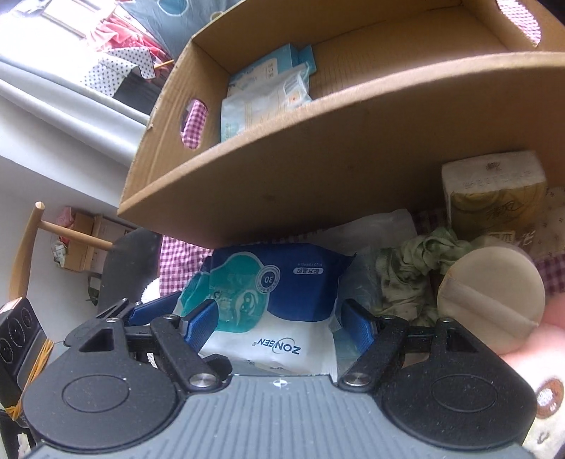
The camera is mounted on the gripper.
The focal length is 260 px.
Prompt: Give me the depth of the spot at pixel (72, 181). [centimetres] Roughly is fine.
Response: 82 cm

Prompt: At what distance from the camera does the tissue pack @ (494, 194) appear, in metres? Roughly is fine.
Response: 0.09 m

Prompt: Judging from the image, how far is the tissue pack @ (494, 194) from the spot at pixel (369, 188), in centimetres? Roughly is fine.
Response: 7 cm

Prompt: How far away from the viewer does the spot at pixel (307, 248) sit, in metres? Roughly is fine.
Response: 0.15 m

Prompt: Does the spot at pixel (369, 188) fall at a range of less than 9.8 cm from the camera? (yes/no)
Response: no

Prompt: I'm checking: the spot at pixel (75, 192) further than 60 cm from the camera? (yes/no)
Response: yes

